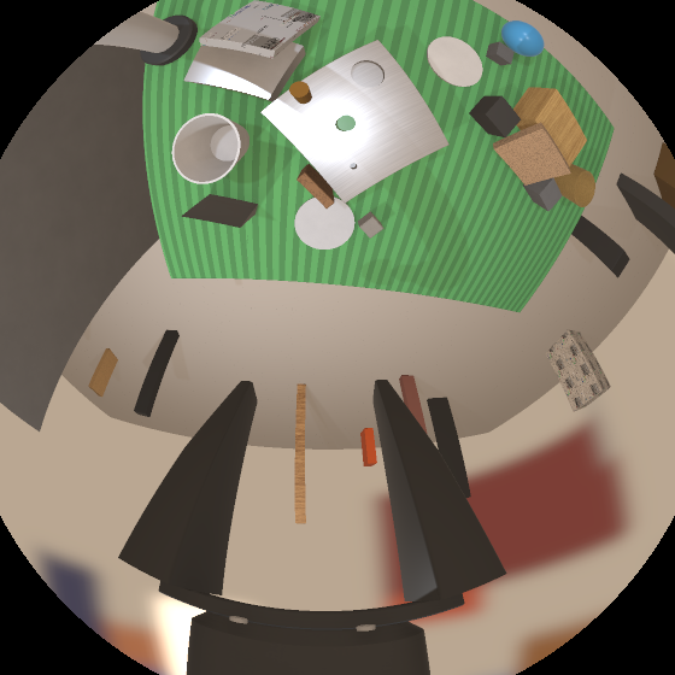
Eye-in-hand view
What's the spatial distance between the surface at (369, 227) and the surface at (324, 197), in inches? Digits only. 4.4
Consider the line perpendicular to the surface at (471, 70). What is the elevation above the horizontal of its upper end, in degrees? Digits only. 90
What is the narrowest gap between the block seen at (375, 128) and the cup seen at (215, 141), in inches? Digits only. 1.2
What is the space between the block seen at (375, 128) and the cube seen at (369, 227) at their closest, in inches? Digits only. 2.0
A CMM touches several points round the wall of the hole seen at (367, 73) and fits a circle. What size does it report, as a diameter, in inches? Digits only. 1.5
